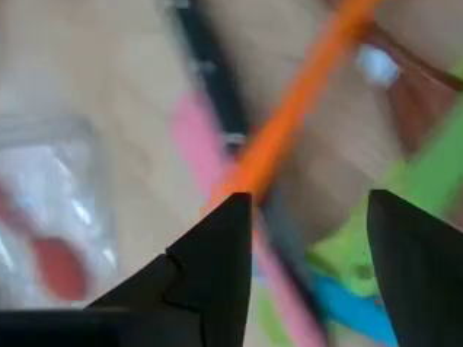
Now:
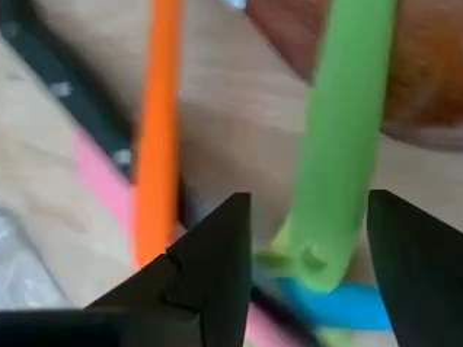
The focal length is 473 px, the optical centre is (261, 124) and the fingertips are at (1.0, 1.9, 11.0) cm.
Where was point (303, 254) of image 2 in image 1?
[358, 267]
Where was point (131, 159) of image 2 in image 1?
[243, 143]
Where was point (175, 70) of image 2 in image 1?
[311, 103]
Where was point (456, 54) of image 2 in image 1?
out of view
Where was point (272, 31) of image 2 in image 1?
[398, 112]
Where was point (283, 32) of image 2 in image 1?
[404, 116]
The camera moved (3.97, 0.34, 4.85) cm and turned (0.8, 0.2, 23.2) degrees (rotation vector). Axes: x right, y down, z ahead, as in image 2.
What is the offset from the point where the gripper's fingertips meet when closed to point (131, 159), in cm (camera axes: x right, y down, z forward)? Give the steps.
Same point in image 1: (243, 143)
Lens distortion: small
With the camera's turn undone = (243, 143) rotated by (-0.8, -0.2, -23.2) degrees = (252, 155)
Disparity in x = 252 − 131 = 121 px
Pixels from centre = 252 − 261 = -9 px
Depth = (focal length × move right − pixels from centre × move ahead) / disparity = (473 × 3.97 − (-9) × 4.85) / 121 = (1877.81 − (-43.65)) / 121 = 1921.46 / 121 = 15.9 cm
Right of the camera = (x − centre x) × depth / focal length = (131 − 261) × 15.9 / 473 = -4.4 cm
Down from the camera = (y − centre y) × depth / focal length = (159 − 124) × 15.9 / 473 = 1.2 cm
From the fingertips = (right, down, depth) − fingertips = (-4.4, 1.2, 15.9) − (1.0, 1.9, 11.0) = (-5.4, -0.7, 4.9) cm
Between the fingers? no
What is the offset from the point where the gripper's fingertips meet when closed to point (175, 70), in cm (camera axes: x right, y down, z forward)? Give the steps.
Same point in image 1: (311, 103)
Lens distortion: small
With the camera's turn undone = (311, 103) rotated by (-0.8, -0.2, -23.2) degrees = (298, 92)
Disparity in x = 298 − 175 = 123 px
Pixels from centre = 298 − 261 = 37 px
Depth = (focal length × move right − pixels from centre × move ahead) / disparity = (473 × 3.97 − 37 × 4.85) / 123 = (1877.81 − 179.45) / 123 = 1698.36 / 123 = 13.8 cm
Right of the camera = (x − centre x) × depth / focal length = (175 − 261) × 13.8 / 473 = -2.5 cm
Down from the camera = (y − centre y) × depth / focal length = (70 − 124) × 13.8 / 473 = -1.6 cm
From the fingertips = (right, down, depth) − fingertips = (-2.5, -1.6, 13.8) − (1.0, 1.9, 11.0) = (-3.5, -3.5, 2.8) cm
Between the fingers? no
